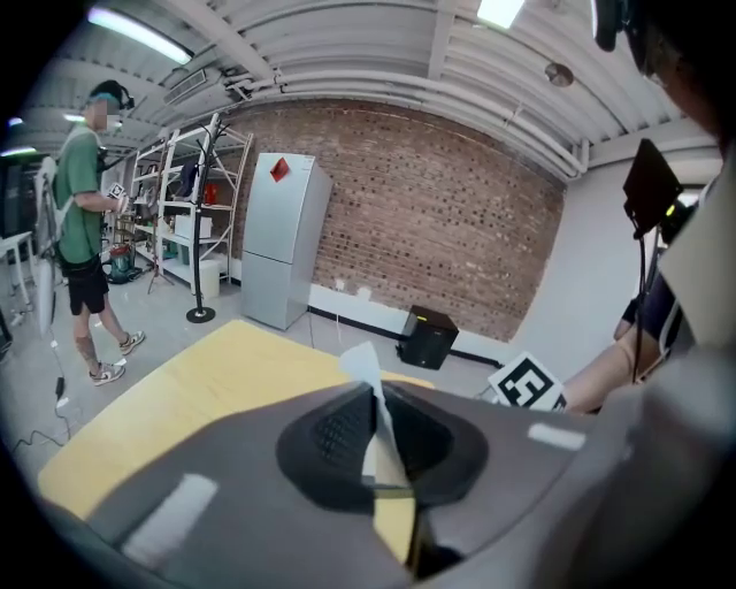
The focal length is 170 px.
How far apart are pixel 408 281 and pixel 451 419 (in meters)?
1.841

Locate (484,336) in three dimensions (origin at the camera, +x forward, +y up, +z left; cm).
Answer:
(193.9, -53.2, -140.0)

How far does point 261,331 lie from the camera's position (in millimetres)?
436

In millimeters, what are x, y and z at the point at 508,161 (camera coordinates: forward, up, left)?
(1332, 1472, -1492)

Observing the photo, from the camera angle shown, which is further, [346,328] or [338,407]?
[346,328]

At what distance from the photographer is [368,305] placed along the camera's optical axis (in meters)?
1.989

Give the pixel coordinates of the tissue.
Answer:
(369, 379)

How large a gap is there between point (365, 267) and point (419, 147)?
140.9cm

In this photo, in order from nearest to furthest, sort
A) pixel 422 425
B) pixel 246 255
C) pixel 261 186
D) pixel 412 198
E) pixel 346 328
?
1. pixel 422 425
2. pixel 261 186
3. pixel 246 255
4. pixel 412 198
5. pixel 346 328

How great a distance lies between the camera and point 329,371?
39.4 cm

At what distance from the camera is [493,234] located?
1.602 meters

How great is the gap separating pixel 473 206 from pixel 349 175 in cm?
134.2

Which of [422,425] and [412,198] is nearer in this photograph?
[422,425]

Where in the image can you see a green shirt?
(81, 220)

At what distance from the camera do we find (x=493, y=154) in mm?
1339

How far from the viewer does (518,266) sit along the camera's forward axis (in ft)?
5.435

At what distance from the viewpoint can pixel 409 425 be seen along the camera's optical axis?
77 millimetres

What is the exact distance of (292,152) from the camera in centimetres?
155.4

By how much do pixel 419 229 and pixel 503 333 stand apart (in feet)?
5.519
